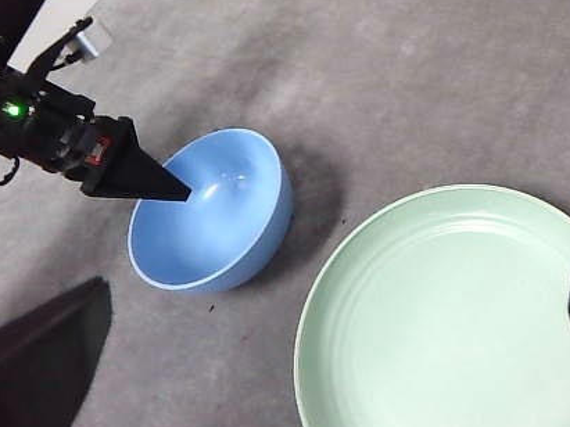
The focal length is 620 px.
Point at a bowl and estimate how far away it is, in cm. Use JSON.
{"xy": [218, 215], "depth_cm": 52.0}
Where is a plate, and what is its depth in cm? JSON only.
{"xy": [455, 343], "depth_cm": 37.9}
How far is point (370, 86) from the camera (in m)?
0.549
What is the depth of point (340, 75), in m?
0.576
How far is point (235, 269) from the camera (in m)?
0.433
